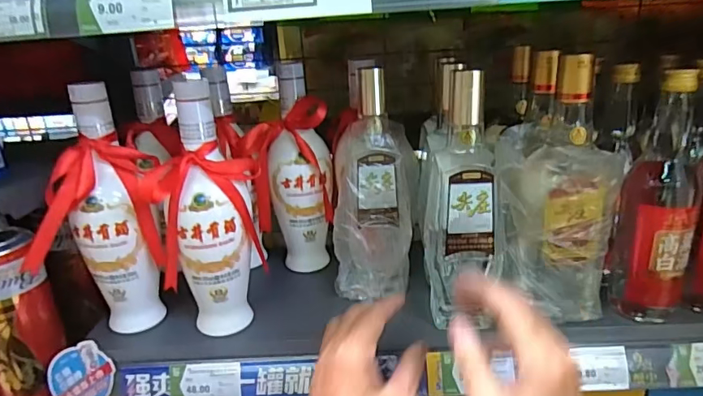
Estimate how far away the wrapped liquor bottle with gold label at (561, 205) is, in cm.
47.7
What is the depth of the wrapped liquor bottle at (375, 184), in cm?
53.9
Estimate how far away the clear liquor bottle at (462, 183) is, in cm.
47.0
